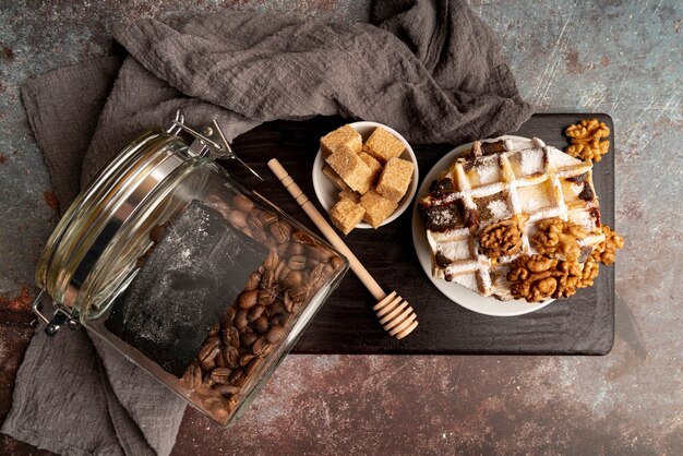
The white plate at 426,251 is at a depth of 589 mm.
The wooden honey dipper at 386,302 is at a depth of 592 mm.
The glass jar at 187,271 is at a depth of 494 mm.
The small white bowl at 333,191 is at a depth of 580 mm.
